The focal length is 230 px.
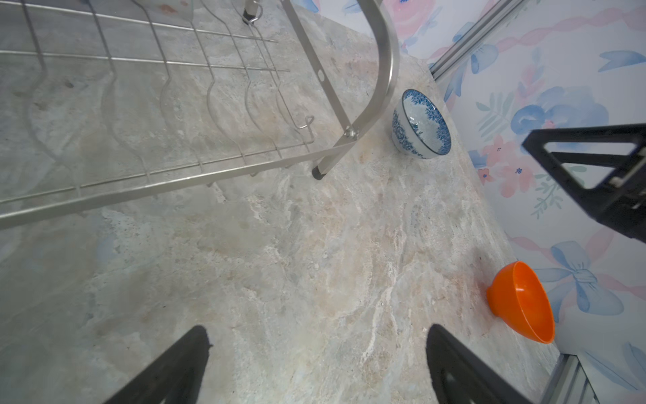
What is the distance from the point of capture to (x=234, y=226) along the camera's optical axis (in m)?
0.215

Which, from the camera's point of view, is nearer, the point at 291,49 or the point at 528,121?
the point at 291,49

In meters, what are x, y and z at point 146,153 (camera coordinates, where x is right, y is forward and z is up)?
(-0.150, 0.198, 0.044)

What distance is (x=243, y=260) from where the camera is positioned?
20.9 centimetres

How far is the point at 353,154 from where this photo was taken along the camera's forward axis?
339mm

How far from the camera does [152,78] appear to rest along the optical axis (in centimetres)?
22.2

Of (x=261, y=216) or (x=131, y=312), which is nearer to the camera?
(x=131, y=312)

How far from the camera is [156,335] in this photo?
162 mm

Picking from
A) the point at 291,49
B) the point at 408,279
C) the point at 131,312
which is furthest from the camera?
the point at 291,49

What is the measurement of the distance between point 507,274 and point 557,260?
0.901 feet

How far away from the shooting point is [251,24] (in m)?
0.314

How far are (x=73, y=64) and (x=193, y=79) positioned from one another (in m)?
0.091

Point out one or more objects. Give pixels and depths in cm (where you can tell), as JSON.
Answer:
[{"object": "orange bowl", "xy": [524, 300]}, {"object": "dish rack", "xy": [384, 70], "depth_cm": 18.1}]

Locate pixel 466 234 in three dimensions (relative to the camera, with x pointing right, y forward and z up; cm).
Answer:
(28.3, 42.9, -4.8)

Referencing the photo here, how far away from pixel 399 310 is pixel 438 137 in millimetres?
296

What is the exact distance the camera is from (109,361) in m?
0.147

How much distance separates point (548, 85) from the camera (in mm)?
491

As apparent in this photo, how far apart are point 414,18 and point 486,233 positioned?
1.535ft
